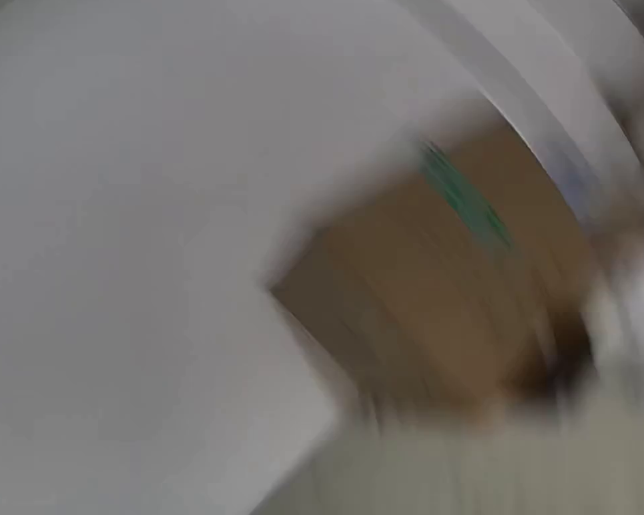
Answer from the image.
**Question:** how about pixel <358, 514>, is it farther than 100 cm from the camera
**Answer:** Nope.

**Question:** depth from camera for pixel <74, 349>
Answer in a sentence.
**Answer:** It's 97.8 cm away.

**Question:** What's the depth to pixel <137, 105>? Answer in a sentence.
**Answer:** It's 125.1 cm away.

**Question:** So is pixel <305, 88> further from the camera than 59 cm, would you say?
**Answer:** Yep.

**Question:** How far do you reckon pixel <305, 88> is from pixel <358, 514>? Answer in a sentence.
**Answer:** I get 143.8 cm.

